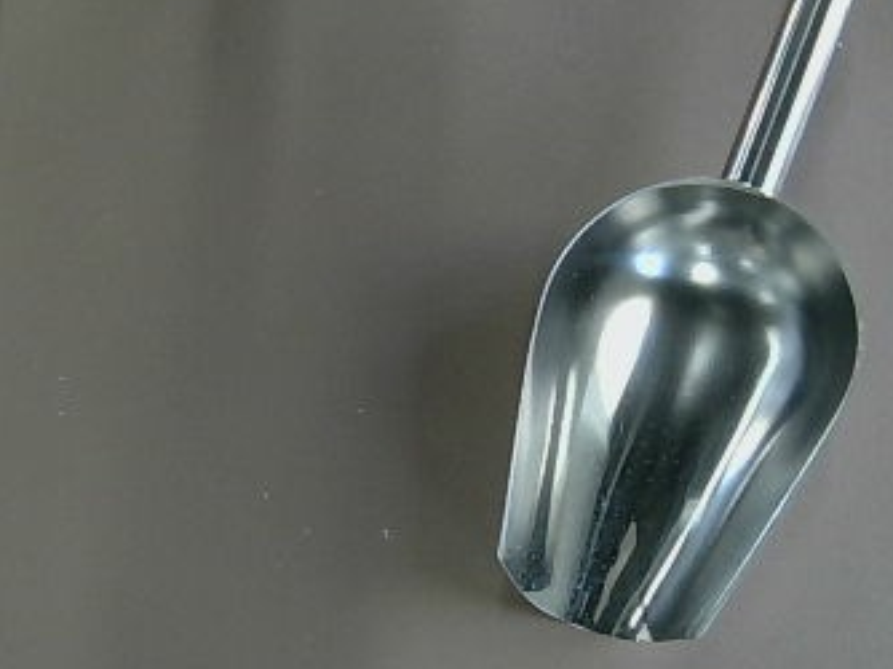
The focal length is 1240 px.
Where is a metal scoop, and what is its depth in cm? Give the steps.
Location: (693, 346)
Endpoints: (616, 204), (856, 324)
Apparent size = sqrt((856 - 616)**2 + (324 - 204)**2) = 268 px
Real size ~ 8.2 cm
Distance from the camera = focal length * real size / apparent size = 1240 * 8.2 / 268 = 37.9 cm
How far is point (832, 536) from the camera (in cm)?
41.4
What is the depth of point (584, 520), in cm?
40.1
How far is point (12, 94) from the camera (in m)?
0.444
